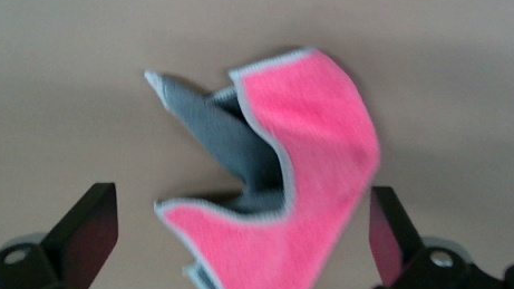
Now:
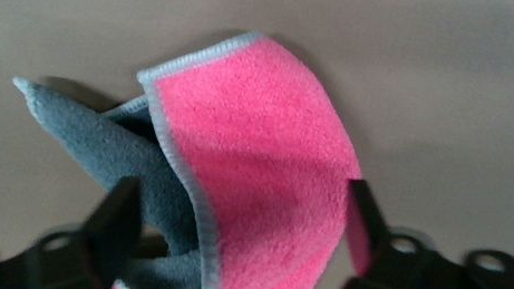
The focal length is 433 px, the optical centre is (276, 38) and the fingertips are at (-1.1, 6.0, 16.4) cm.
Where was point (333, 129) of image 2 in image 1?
[362, 114]
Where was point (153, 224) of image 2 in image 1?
[241, 173]
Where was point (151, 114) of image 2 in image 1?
[238, 100]
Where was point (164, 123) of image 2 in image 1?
[249, 107]
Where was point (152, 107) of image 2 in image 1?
[240, 96]
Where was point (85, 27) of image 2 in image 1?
[193, 39]
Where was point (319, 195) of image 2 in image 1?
[352, 157]
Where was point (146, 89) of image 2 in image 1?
[236, 83]
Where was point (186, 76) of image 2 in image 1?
[265, 75]
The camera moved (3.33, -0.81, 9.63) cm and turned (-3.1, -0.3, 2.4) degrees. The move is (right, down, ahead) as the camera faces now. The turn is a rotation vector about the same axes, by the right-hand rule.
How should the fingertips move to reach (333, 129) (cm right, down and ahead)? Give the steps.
In image 1: (362, 114)
Lens distortion: small
Corrected for the turn = (362, 114) rotated by (3.1, 0.3, -2.4) degrees = (366, 86)
Parallax in y = 86 - 129 = -43 px
Pixels from centre = 86 - 38 = 48 px
Depth = (focal length * move down - pixels from centre * move ahead) / parallax = (433 * (-0.81) - 48 * 9.63) / (-43) = (-350.73 - 462.24) / (-43) = -812.97 / (-43) = 18.9 cm
Right of the camera = (x - centre x) * depth / focal length = (333 - 276) * 18.9 / 433 = 2.5 cm
Down from the camera = (y - centre y) * depth / focal length = (129 - 38) * 18.9 / 433 = 4.0 cm
Offset = (right, down, depth) - fingertips = (2.5, 4.0, 18.9) - (-1.1, 6.0, 16.4) = (3.6, -2.0, 2.5) cm
Between the fingers? no
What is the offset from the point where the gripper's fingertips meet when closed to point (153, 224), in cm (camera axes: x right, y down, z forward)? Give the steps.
In image 1: (241, 173)
Lens distortion: small
Corrected for the turn = (241, 173) rotated by (3.1, 0.3, -2.4) degrees = (249, 149)
Parallax in x = 249 - 153 = 96 px
Pixels from centre = 249 - 276 = -27 px
Depth = (focal length * move right - pixels from centre * move ahead) / parallax = (433 * 3.33 - (-27) * 9.63) / 96 = (1441.89 - (-260.01)) / 96 = 1701.9 / 96 = 17.7 cm
Right of the camera = (x - centre x) * depth / focal length = (153 - 276) * 17.7 / 433 = -5.0 cm
Down from the camera = (y - centre y) * depth / focal length = (224 - 38) * 17.7 / 433 = 7.6 cm
Offset = (right, down, depth) - fingertips = (-5.0, 7.6, 17.7) - (-1.1, 6.0, 16.4) = (-3.9, 1.6, 1.3) cm
Between the fingers? maybe
